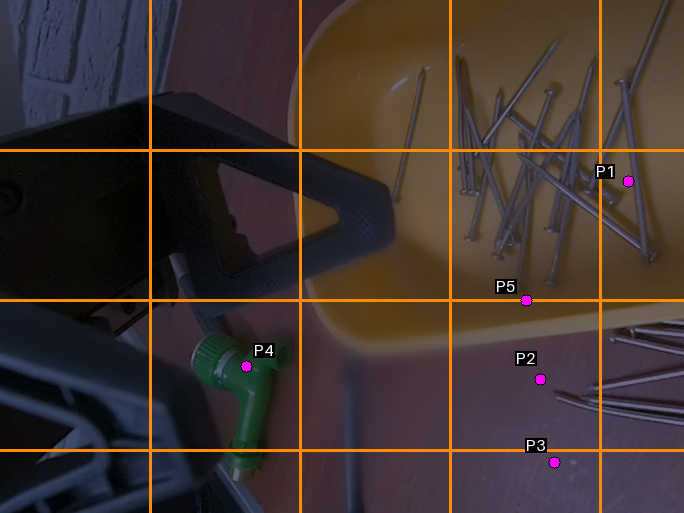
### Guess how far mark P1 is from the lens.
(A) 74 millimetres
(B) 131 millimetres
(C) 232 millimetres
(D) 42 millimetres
C

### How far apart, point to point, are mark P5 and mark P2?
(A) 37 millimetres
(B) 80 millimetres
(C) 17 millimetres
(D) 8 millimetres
A

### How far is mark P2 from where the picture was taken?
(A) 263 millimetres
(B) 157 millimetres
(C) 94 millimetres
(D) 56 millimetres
A

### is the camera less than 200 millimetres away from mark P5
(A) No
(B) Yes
A

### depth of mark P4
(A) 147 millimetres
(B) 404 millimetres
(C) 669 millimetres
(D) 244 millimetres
B

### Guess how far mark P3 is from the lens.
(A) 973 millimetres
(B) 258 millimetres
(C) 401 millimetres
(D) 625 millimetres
B

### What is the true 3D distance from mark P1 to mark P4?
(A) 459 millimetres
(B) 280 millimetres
B

